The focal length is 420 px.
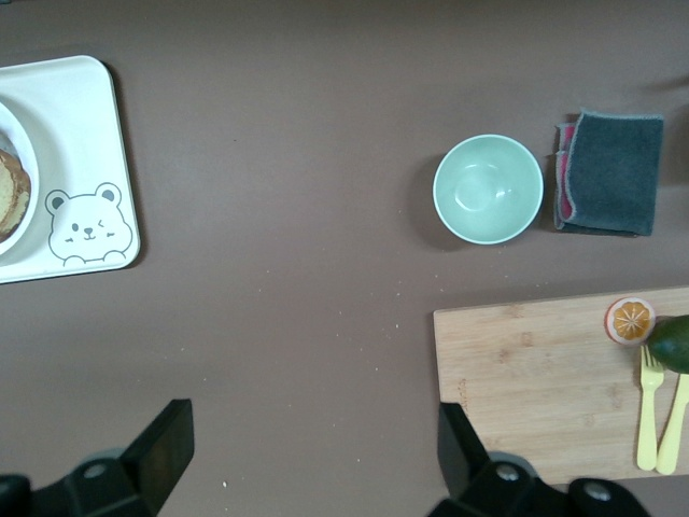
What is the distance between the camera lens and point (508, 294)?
1.716 ft

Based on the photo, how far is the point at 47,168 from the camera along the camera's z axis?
0.54 m

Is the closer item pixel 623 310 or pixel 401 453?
pixel 623 310

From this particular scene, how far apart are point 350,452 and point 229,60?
0.53 m

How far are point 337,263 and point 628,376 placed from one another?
386 mm

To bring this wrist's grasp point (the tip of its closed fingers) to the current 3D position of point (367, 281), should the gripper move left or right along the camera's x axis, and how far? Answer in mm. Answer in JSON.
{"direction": "right", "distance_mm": 37}

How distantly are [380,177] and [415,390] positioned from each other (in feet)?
0.91

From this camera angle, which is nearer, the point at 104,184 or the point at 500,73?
the point at 500,73

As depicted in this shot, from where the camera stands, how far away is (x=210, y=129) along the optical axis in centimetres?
52.5

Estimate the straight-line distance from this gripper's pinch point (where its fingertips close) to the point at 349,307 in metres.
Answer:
0.37

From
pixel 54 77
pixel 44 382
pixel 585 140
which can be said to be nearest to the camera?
pixel 585 140

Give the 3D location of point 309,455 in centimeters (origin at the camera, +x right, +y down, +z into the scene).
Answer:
(-5.1, 26.3, 56.0)

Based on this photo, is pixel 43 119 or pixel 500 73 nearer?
pixel 500 73

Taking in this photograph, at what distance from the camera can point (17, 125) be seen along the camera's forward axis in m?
0.51

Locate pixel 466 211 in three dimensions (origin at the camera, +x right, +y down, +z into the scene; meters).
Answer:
(0.144, -0.059, 0.504)

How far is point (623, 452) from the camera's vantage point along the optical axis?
52.1cm

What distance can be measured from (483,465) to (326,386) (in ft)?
1.50

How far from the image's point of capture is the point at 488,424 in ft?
1.73

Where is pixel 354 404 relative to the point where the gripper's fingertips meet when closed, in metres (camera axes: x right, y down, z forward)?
(0.021, 0.130, 0.385)

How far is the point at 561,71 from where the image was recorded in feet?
1.62

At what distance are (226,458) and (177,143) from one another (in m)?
0.42

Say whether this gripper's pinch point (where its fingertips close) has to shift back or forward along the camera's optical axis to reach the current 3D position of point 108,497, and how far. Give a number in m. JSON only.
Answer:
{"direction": "back", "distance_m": 0.068}

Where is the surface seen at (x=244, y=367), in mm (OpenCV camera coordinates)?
(-136, 143, 552)

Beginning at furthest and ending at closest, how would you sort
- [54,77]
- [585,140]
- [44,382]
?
[44,382], [54,77], [585,140]

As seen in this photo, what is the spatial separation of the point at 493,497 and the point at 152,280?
53.9 cm

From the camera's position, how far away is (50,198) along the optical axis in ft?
1.77

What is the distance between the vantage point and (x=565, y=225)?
0.50 m
